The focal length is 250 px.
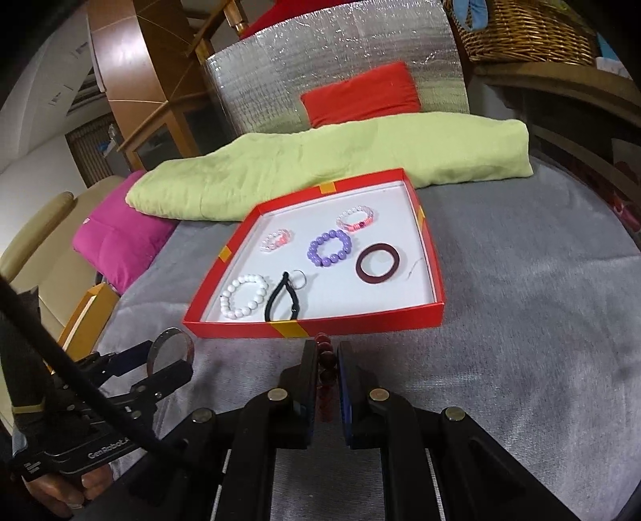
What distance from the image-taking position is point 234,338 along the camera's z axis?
241 mm

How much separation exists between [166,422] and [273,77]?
108.3cm

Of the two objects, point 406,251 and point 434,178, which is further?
point 434,178

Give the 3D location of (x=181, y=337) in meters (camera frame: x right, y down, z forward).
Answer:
(-0.128, 0.049, 0.189)

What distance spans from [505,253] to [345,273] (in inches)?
7.03

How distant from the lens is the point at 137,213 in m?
0.494

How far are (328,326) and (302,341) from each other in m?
0.034

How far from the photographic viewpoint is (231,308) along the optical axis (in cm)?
27.2

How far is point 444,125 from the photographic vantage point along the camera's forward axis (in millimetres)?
325

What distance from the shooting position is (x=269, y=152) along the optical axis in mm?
473

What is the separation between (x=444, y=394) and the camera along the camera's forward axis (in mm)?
140

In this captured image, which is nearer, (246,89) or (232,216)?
(232,216)

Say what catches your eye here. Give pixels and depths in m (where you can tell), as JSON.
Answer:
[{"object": "dark red bead bracelet", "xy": [325, 375]}, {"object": "tray", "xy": [361, 319], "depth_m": 0.182}]

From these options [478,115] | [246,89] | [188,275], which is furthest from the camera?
[246,89]

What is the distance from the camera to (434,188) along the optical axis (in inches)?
13.53

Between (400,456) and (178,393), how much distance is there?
0.806ft

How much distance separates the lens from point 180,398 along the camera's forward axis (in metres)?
0.203

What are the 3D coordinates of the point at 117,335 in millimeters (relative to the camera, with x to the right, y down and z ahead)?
(-392, 101, 336)
